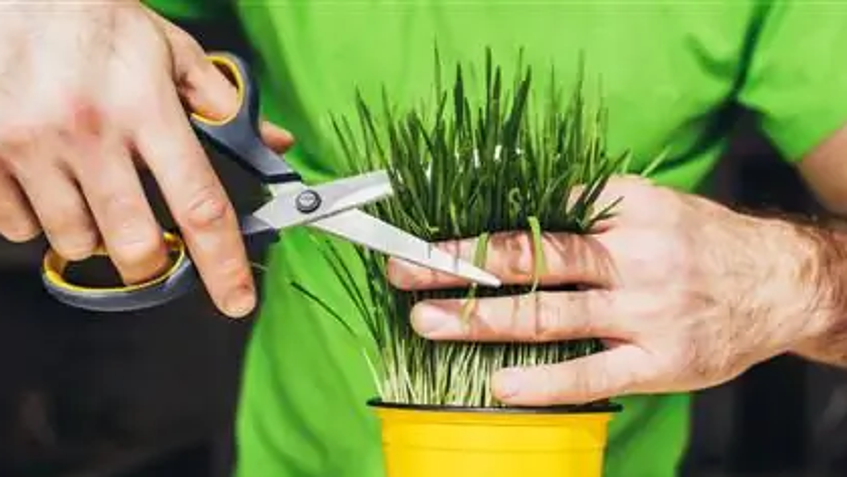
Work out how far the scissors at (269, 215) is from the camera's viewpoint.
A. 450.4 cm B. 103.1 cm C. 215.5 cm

B

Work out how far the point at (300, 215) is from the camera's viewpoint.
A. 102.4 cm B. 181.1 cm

A

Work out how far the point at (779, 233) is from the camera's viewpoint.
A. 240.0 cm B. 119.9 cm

B

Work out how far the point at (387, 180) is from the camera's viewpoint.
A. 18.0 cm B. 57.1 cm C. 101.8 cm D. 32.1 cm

C

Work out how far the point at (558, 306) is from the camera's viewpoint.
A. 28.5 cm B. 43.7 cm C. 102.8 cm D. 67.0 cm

C

